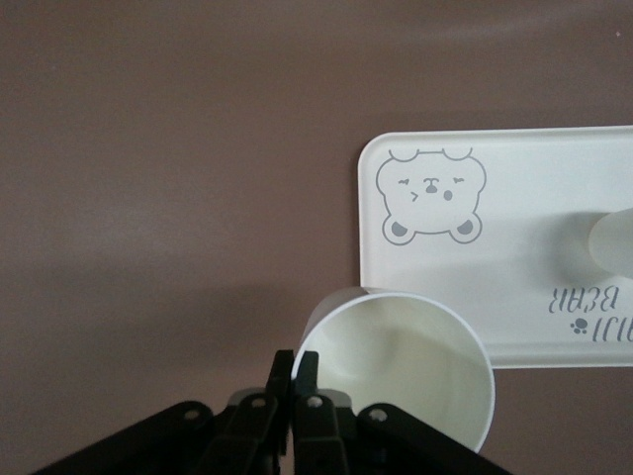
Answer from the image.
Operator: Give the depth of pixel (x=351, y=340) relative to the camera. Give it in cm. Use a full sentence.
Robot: The distance between the lens and pixel (x=351, y=340) is 21.7 cm.
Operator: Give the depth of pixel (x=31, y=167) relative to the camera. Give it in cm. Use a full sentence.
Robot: The distance between the lens and pixel (x=31, y=167) is 37.4 cm.
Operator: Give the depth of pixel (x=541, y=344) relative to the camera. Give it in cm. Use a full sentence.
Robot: The distance between the lens and pixel (x=541, y=344) is 36.2 cm.
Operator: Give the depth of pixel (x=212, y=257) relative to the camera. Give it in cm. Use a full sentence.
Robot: The distance between the lens and pixel (x=212, y=257) is 37.1 cm.
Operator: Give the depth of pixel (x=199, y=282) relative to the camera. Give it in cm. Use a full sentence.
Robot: The distance between the lens and pixel (x=199, y=282) is 37.2 cm.
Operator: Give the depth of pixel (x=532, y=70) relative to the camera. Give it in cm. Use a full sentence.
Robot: The distance between the lens and pixel (x=532, y=70) is 35.7 cm.
